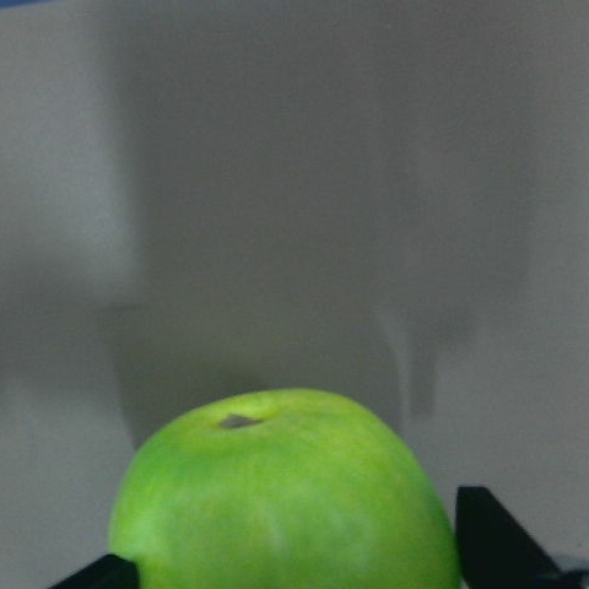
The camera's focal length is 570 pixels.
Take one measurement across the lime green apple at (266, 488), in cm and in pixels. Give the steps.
Physical size ≈ 7.9 cm
Edges: (120, 488), (433, 488)
Apparent size = 433 - 120 = 313 px
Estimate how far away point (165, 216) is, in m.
0.153
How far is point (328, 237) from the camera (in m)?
0.159
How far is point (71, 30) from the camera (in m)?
0.136
